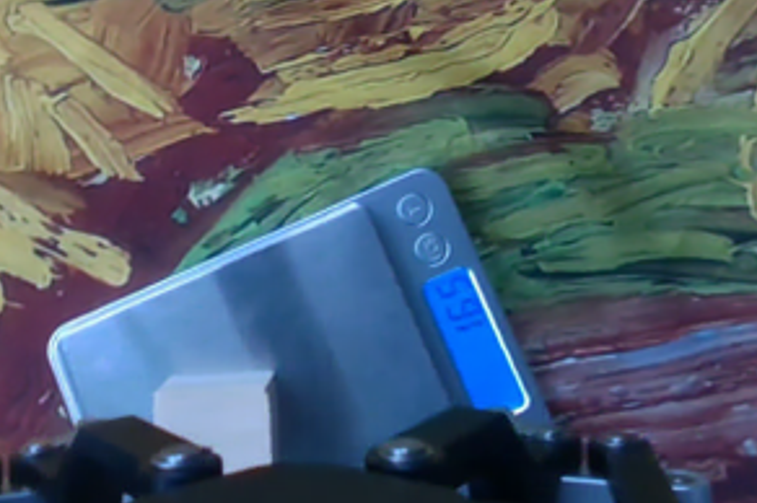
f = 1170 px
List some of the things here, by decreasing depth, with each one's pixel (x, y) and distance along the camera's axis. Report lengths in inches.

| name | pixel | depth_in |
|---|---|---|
| silver digital scale | [369, 317] | 13.2 |
| wooden block | [232, 413] | 11.8 |

